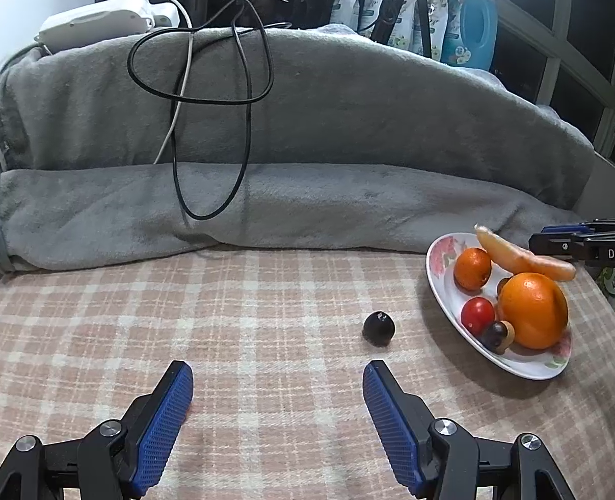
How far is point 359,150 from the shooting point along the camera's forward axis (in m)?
0.311

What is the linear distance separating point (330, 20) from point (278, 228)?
57.9 cm

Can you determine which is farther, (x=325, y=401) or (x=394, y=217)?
(x=394, y=217)

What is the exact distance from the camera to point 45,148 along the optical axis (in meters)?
0.226

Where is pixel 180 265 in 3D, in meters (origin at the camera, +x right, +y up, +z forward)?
(-0.114, -0.012, 0.267)

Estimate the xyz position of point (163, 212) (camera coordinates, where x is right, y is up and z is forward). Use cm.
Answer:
(-12.6, 3.5, 25.6)

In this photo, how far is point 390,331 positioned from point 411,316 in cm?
4.4

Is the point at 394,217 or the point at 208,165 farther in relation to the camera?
the point at 394,217

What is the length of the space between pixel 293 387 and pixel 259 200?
0.159m

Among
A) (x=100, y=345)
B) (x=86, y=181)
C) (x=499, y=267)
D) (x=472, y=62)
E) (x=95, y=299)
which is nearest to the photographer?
(x=100, y=345)

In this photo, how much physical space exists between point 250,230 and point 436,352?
194 millimetres

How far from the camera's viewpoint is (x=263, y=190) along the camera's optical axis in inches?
10.64

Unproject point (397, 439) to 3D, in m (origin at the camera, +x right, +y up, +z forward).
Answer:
(0.025, -0.050, 0.071)

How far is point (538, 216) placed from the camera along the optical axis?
0.358 m

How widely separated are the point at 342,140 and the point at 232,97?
4.54 inches

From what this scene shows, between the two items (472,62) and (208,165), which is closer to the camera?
(208,165)

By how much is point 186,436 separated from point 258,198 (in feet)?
0.649

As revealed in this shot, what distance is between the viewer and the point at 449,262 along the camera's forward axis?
294mm

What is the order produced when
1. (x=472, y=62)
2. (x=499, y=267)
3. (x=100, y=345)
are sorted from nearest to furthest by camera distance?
(x=100, y=345) → (x=499, y=267) → (x=472, y=62)

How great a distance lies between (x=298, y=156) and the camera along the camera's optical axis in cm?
30.6

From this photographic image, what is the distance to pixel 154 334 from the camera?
20.7cm

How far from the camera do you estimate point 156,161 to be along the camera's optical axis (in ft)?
0.900

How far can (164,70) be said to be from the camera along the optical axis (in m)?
0.224
